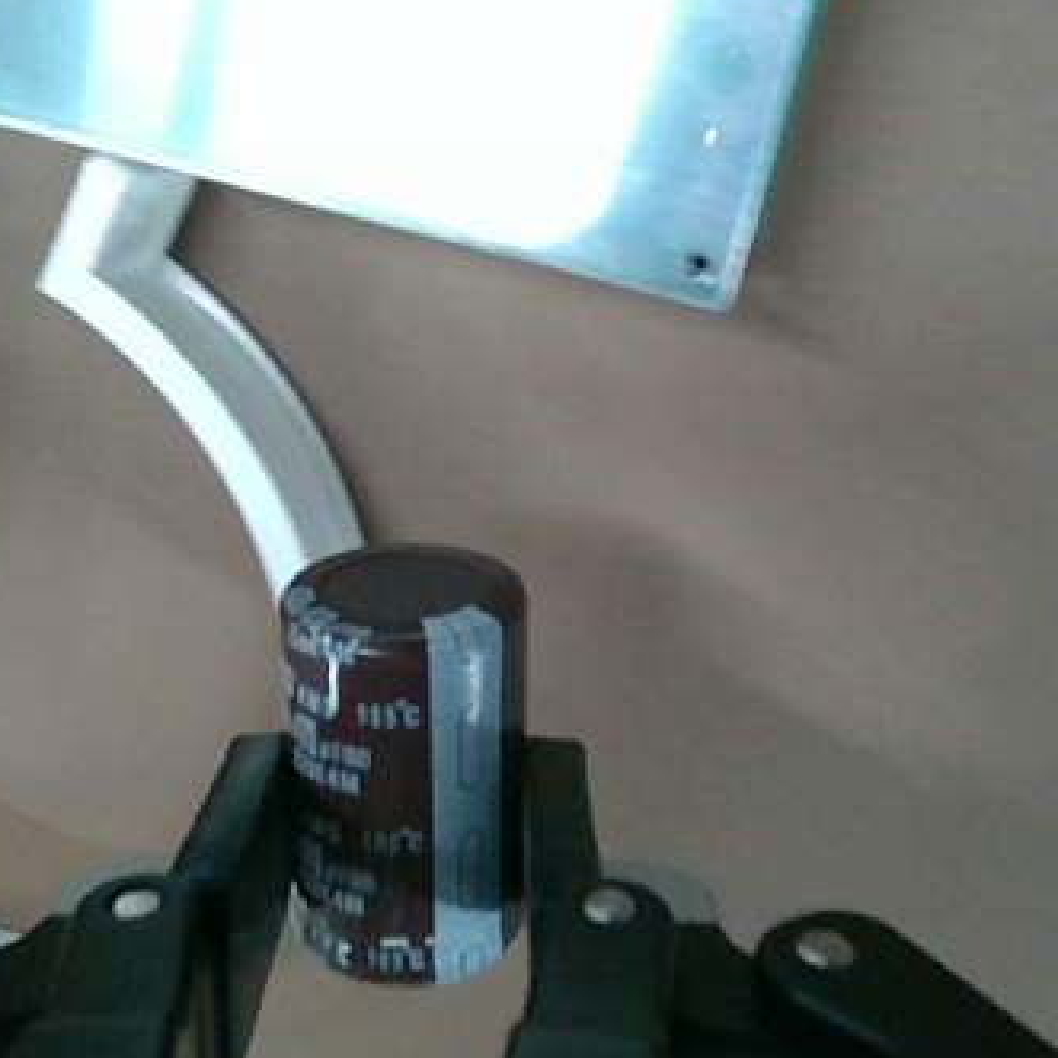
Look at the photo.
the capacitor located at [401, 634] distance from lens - 14.0 centimetres
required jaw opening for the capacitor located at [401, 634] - 2.8 centimetres
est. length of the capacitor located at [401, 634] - 5.3 centimetres
